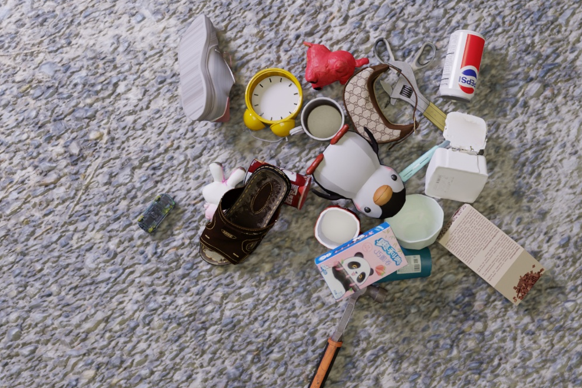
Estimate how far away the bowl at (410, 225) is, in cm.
107.2
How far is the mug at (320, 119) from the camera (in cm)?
108.0
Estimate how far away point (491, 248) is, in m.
1.041
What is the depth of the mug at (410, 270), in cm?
107.6
